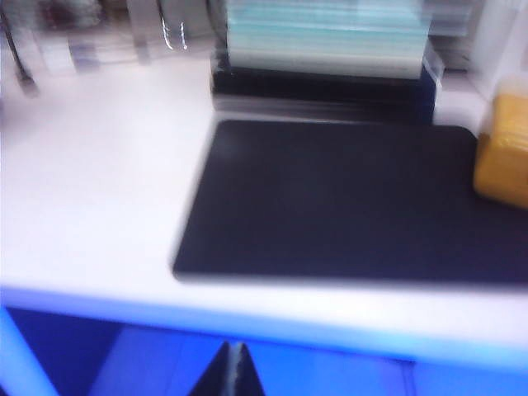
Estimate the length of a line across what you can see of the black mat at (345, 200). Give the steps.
Real size ≈ 28.7 cm
Edges: (195, 196), (508, 206)
Apparent size = √((508 - 195)² + (206 - 196)²) = 313 px
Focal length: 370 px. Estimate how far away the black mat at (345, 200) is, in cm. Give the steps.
Distance from the camera = focal length × real size / apparent size = 370 × 28.7 / 313 = 33.9 cm
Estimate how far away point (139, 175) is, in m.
0.378
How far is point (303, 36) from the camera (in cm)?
48.8
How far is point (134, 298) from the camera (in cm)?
25.9
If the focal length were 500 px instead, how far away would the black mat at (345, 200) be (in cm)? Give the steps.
Distance from the camera = focal length × real size / apparent size = 500 × 28.7 / 313 = 45.8 cm
